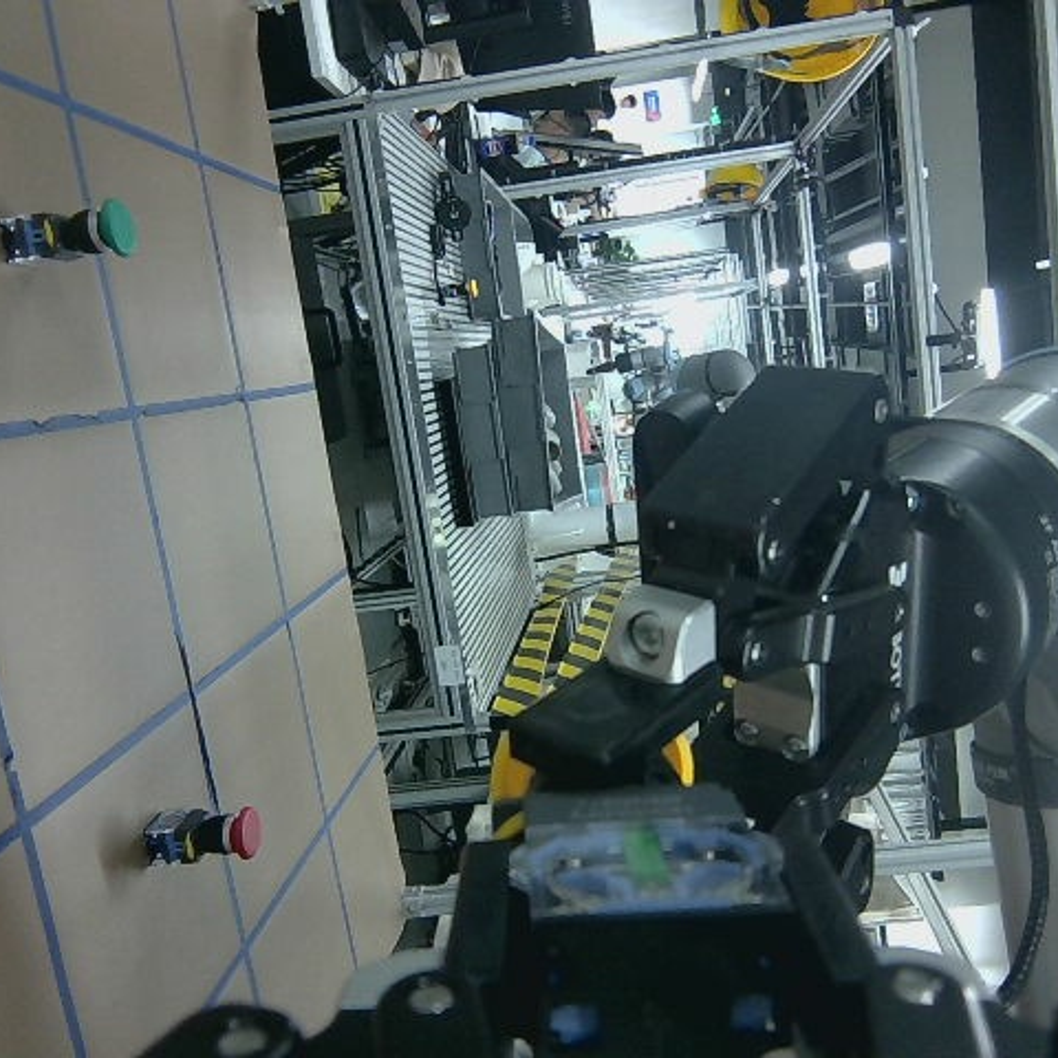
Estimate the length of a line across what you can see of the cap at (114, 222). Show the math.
Physical size: about 3.8 cm
Edge pixels: (107, 199), (125, 253)
Size in the image = sqrt((125 - 107)^2 + (253 - 199)^2) = 57 px
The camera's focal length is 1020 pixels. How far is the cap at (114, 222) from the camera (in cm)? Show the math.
Depth = focal length * physical size / size in the image = 1020 * 3.8 / 57 = 68.0 cm
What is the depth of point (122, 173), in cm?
85.2
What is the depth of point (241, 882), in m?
0.93
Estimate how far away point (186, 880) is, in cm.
83.1
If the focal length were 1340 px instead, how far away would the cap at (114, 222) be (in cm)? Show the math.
Depth = focal length * physical size / size in the image = 1340 * 3.8 / 57 = 89.3 cm
